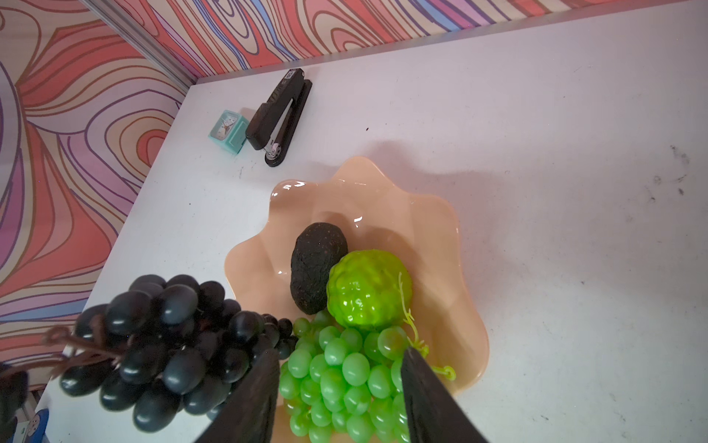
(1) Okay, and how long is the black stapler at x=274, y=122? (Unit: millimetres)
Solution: 136 mm
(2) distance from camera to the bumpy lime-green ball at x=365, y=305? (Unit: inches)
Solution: 7.5 in
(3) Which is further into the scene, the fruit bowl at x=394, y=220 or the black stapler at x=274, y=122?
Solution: the black stapler
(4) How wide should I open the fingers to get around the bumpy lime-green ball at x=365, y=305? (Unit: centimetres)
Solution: 7.0 cm
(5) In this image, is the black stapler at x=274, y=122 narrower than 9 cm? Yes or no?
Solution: yes
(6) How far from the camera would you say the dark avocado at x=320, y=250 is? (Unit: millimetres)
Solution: 236 mm
